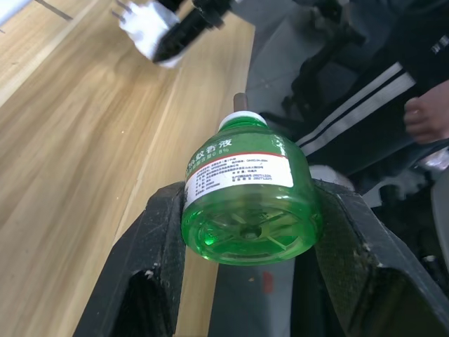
If the two were slid sideways, each keeping its distance from the camera, until they overlapped in the picture, which of the green translucent liquid bottle @ (x=251, y=212) or the white cap @ (x=240, y=114) would be on top?
[A] the white cap [B] the green translucent liquid bottle
B
If the camera's near clipping plane were pushed steadily outward, which of the green translucent liquid bottle @ (x=251, y=212) or the white cap @ (x=240, y=114) would get clipped first?
[A] the white cap [B] the green translucent liquid bottle
B
